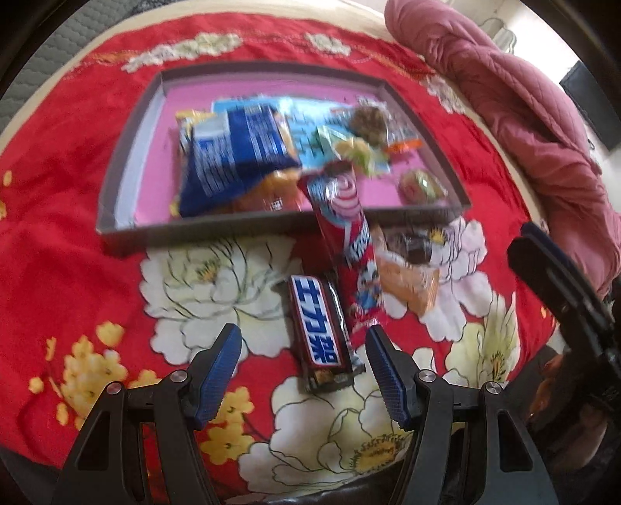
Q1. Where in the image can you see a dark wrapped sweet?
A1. <415, 245>

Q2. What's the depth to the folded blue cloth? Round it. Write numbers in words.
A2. folded blue cloth not found

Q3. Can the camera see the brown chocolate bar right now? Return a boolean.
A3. true

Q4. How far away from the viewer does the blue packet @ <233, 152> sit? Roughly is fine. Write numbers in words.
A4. one hundred thirteen millimetres

